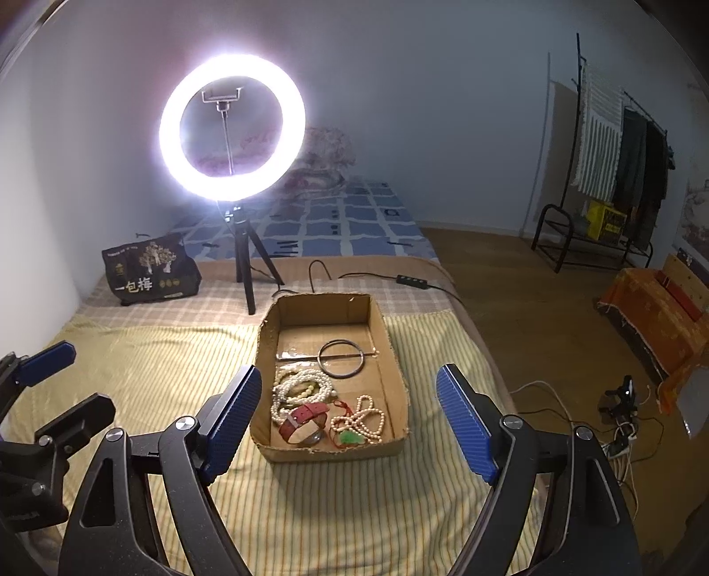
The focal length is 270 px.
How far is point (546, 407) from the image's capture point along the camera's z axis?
64.5cm

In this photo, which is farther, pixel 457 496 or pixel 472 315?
pixel 472 315

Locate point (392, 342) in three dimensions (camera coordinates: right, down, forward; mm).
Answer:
(72, 78, 441)

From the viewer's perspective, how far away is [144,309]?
0.49 m

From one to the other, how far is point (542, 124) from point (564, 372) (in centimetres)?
167.7

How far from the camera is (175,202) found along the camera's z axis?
0.98 metres

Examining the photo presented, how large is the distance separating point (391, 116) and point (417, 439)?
5.411 ft

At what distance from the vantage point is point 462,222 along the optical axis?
5.825 feet

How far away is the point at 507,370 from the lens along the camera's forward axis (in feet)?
2.61

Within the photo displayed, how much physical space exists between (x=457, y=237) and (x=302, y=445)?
5.539ft

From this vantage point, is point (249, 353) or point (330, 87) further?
point (330, 87)

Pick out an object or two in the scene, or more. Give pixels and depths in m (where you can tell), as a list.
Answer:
- black printed bag [149,275]: 0.489 m
- shallow cardboard box [395,368]: 0.331 m
- clothes rack [621,146]
- tripod [243,251]: 0.482 m
- green pendant [350,438]: 0.295 m
- red-strapped watch [301,419]: 0.264 m

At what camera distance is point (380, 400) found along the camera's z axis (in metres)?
0.35

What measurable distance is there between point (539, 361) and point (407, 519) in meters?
0.88

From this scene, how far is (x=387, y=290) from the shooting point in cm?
57.2

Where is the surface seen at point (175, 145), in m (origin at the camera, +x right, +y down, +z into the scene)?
(-0.298, -0.257, 0.347)

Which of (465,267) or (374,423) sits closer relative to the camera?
(374,423)

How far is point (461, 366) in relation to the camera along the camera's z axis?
393mm
